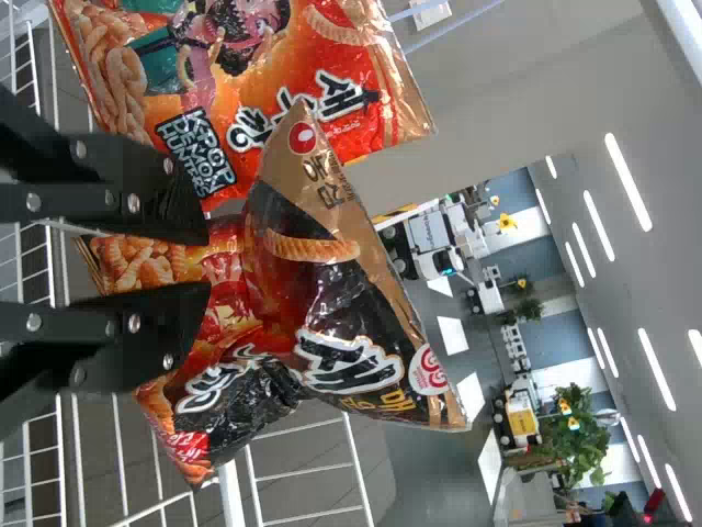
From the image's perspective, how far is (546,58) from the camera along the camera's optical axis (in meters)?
1.224

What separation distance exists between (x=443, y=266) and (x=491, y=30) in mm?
2692

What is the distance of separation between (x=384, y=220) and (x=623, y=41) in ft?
3.952

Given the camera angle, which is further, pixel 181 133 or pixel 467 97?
pixel 467 97

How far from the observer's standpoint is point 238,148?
10.82 inches

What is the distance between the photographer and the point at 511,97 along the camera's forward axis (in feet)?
4.477

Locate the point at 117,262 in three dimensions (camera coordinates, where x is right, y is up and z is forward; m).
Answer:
(-0.130, -0.001, 0.234)

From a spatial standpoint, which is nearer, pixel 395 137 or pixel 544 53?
pixel 395 137

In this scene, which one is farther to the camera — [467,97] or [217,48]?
[467,97]

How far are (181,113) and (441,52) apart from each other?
1.290 meters

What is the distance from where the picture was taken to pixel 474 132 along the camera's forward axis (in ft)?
4.980

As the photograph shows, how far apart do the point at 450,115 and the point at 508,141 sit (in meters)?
0.306

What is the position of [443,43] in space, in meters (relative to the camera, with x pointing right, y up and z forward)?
(0.277, 0.690, 1.359)

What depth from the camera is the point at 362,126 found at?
27.3cm

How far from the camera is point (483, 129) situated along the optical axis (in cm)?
150.3

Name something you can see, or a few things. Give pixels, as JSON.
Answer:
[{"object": "black-and-orange snack bag", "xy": [330, 298]}]

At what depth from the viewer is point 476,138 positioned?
5.107 ft

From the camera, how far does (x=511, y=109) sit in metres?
1.416
